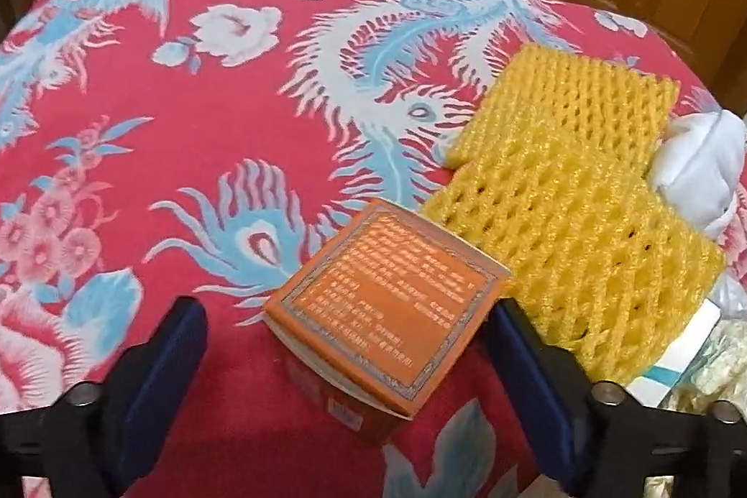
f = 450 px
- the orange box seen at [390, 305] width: 44 millimetres
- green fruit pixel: Not in this picture
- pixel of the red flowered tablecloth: [88, 139]
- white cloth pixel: [696, 161]
